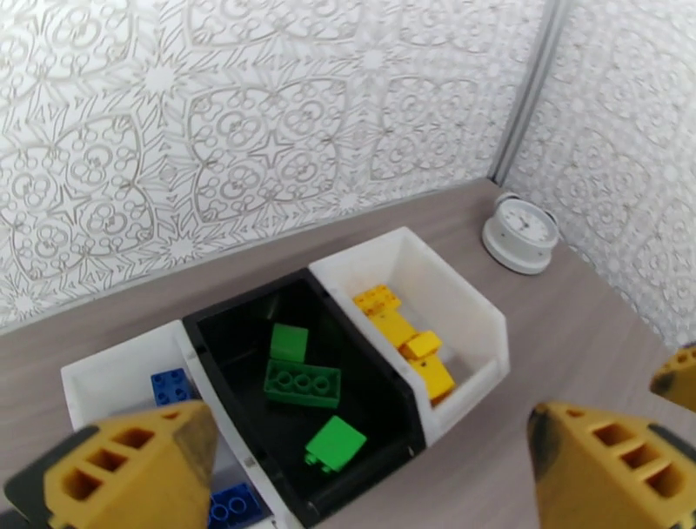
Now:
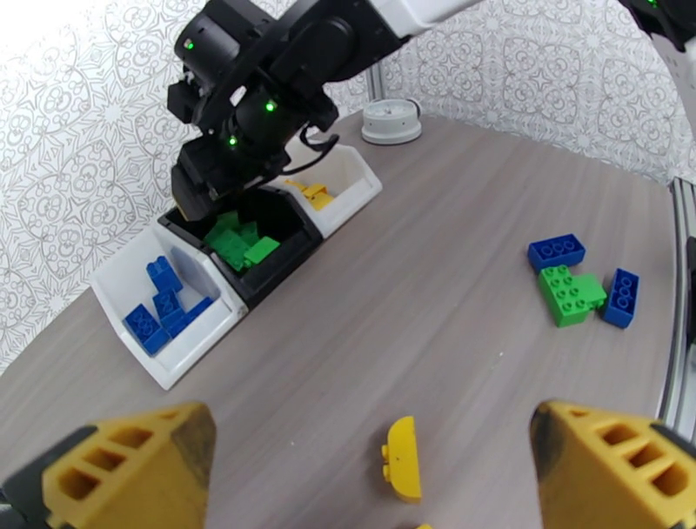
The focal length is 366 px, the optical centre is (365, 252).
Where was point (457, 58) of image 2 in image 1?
[613, 185]
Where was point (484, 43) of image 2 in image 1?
[650, 187]
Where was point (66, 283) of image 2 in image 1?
[38, 287]
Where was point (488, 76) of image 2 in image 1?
[634, 223]
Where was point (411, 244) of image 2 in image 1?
[511, 467]
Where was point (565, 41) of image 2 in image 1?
out of view
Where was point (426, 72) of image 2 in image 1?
[570, 177]
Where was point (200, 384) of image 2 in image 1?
out of view
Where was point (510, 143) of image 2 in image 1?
[626, 322]
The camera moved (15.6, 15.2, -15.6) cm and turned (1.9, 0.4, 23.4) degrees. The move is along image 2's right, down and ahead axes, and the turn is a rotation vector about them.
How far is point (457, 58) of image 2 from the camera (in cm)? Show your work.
Same point in image 1: (613, 185)
Lens distortion: too large to triangulate
Estimated depth ~ 68.2 cm
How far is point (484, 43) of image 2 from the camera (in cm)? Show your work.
Same point in image 1: (650, 187)
Lens distortion: too large to triangulate
Estimated depth ~ 62.1 cm
